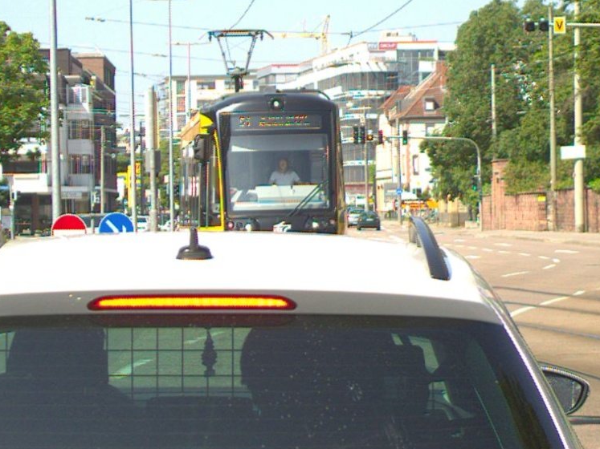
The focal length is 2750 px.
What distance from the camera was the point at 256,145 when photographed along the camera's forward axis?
48.6m

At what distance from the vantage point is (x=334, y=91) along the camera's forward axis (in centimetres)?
4859

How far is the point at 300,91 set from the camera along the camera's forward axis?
49.7 metres

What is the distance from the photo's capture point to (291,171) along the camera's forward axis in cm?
4914

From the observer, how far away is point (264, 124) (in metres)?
47.9

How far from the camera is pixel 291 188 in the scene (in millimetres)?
48482

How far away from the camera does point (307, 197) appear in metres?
48.4

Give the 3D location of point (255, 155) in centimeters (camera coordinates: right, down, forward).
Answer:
(-81, -126, 5020)

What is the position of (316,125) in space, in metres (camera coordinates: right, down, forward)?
(0.29, -1.72, 47.95)

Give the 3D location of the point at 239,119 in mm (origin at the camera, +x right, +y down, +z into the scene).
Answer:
(-1070, -1843, 48584)

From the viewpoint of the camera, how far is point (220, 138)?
48.8 metres

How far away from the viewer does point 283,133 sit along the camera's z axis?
157 feet
